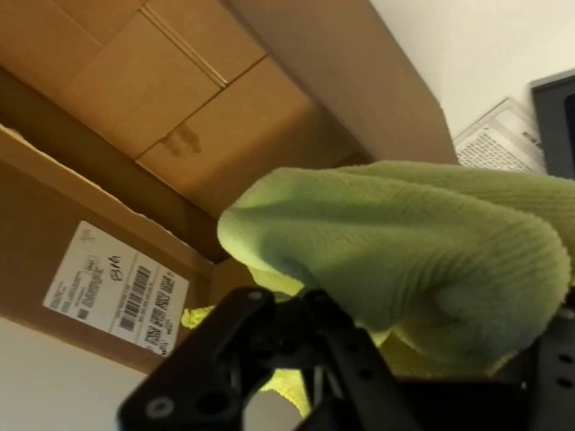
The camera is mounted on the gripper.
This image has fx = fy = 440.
Q1. depth from camera for the surface at [315, 247]
Roughly is fine.
A1. About 13 cm.

Q2. What's the depth of the surface at [165, 230] in this frame? Roughly is fine.
A2. Around 58 cm.

Q3. Find the depth of the surface at [147, 352]. Roughly is fine.
A3. Approximately 47 cm.

Q4. Is it the case that the surface at [48, 213] is closer to the camera than the surface at [336, 24]? Yes or no?
A4. no

Q5. Which is nearer in depth, the surface at [375, 143] or the surface at [103, 311]?
A5. It's the surface at [375, 143].

